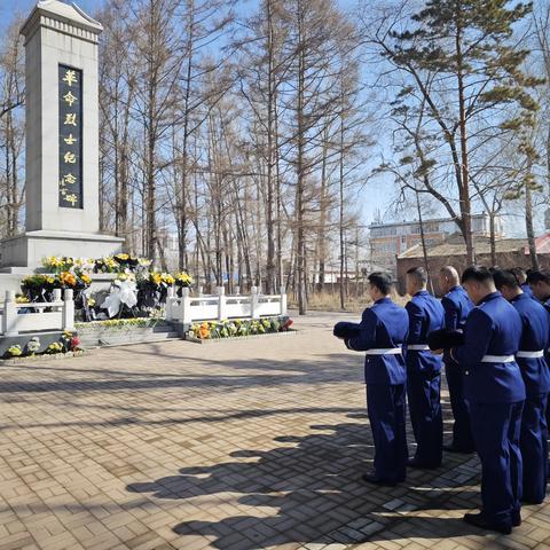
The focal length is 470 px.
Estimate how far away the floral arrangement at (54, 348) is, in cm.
1019.5
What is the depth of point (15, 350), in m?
9.63
